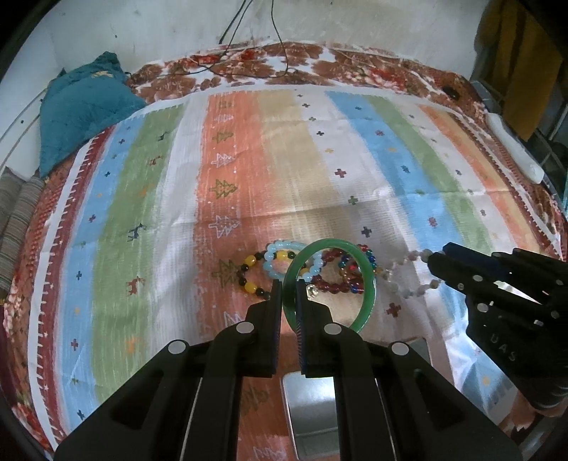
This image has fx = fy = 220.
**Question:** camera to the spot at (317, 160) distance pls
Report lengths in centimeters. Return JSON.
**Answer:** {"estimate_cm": 36.3}

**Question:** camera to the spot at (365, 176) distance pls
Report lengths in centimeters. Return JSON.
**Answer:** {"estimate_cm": 34.9}

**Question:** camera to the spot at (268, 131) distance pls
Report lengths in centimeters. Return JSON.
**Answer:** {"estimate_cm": 39.6}

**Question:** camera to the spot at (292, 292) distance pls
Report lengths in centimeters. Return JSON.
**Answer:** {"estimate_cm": 12.3}

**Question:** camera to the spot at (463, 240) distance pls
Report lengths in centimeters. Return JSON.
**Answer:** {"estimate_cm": 30.1}

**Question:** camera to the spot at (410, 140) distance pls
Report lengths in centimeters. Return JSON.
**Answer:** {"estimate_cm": 42.8}

